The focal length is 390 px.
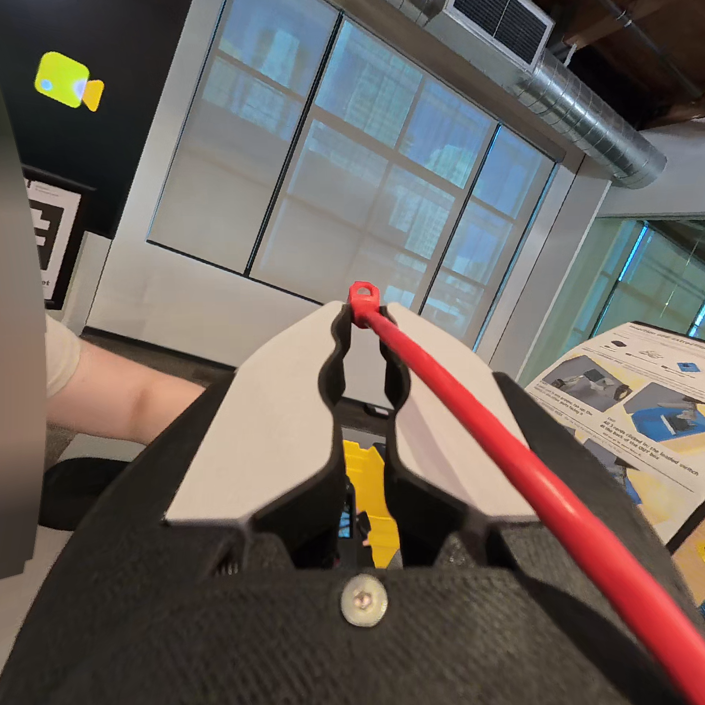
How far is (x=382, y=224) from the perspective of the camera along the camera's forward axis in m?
3.232

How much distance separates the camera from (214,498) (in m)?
0.070

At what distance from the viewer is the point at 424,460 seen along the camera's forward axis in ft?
0.244

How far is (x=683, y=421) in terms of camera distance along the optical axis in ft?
1.504

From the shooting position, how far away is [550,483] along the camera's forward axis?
0.058 metres

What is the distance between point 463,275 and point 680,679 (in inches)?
148.08

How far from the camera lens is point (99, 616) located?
0.184 feet

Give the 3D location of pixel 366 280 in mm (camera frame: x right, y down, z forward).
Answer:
(135, -637, 3313)

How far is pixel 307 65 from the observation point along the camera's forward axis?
2709 mm

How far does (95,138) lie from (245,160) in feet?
5.375

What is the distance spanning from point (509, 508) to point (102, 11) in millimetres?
1794

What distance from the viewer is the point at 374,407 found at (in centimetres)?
351.5

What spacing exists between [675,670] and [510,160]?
3.996 m

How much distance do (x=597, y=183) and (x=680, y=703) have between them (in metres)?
4.149

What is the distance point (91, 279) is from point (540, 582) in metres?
3.113

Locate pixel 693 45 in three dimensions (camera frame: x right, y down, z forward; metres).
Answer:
(2.365, -2.131, 2.456)

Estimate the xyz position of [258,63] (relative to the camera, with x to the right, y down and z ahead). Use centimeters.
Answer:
(-64.6, -202.9, 263.2)

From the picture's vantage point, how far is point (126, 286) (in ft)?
9.195
